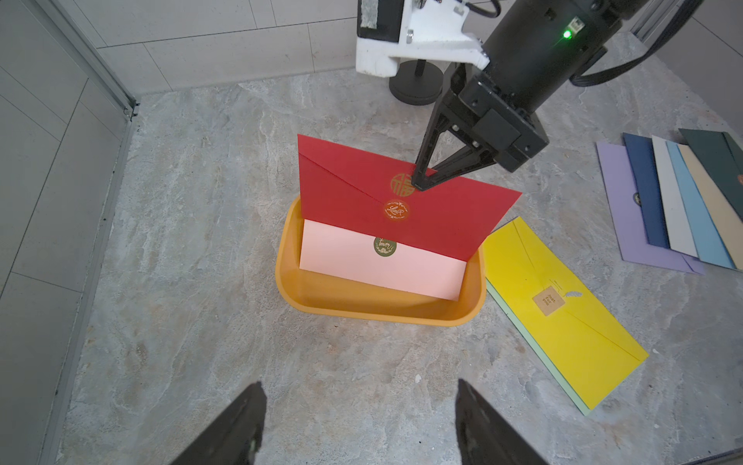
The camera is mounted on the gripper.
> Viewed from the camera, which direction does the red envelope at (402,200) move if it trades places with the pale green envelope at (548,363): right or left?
Right
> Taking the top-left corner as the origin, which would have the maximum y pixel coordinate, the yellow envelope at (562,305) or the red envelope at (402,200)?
The yellow envelope
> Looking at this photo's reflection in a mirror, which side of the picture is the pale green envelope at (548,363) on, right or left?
Left
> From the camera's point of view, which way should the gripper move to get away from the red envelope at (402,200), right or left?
Left
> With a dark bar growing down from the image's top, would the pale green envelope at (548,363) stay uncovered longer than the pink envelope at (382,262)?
Yes
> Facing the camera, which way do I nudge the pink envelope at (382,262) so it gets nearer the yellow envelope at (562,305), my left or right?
Left
